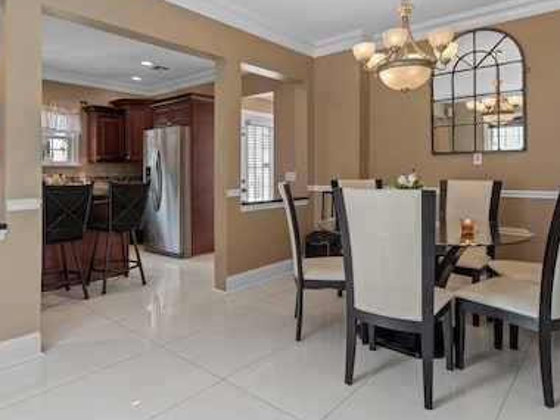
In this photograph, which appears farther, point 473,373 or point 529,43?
point 529,43

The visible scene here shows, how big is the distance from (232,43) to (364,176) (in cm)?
204

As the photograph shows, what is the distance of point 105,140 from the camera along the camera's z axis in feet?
19.9

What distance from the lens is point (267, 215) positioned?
422cm

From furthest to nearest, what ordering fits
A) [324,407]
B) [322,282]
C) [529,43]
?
[529,43]
[322,282]
[324,407]

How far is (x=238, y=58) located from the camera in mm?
3714

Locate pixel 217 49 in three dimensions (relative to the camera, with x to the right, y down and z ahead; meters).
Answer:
(-0.57, -1.47, 3.50)

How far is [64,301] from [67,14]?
92.5 inches

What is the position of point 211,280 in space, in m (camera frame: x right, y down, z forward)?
(-0.73, 0.73, 4.22)

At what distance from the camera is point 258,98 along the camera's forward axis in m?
6.64

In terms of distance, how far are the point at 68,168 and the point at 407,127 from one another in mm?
4915

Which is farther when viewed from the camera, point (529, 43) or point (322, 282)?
point (529, 43)

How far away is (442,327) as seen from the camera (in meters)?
2.45

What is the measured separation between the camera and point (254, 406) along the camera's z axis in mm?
1983

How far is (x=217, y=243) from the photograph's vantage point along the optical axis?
12.6 ft

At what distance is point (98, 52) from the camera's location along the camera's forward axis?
470 centimetres

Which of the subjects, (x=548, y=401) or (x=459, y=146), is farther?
(x=459, y=146)

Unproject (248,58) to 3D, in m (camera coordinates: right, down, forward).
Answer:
(-0.32, -1.51, 3.82)

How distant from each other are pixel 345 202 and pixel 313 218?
2.77 m

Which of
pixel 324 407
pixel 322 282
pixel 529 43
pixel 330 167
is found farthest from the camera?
pixel 330 167

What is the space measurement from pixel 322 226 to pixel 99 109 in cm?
465

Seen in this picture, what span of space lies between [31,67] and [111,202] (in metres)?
1.64

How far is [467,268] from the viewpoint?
9.52 ft
